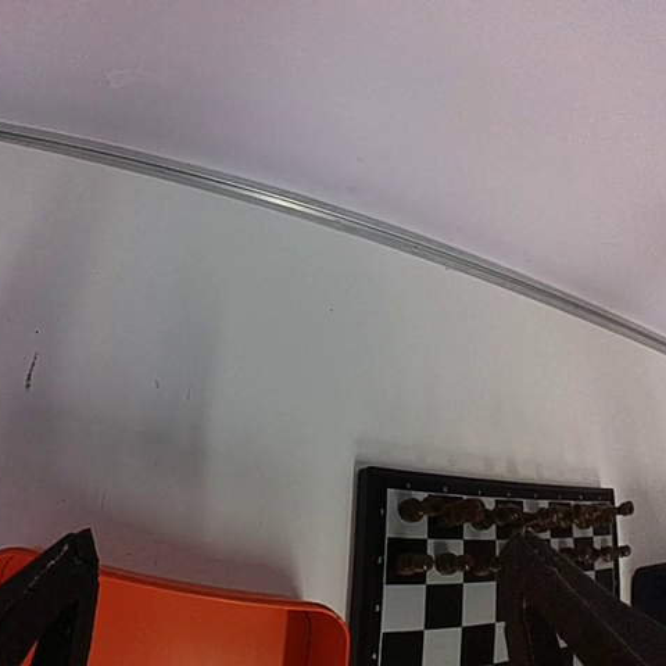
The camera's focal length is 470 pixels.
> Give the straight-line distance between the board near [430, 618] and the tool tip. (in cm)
23.5 cm.
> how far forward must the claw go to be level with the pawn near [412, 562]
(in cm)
11.2 cm.
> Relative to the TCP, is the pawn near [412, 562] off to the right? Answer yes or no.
Yes.
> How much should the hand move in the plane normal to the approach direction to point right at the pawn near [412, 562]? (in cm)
Right 7.0 cm / down 15.5 cm.
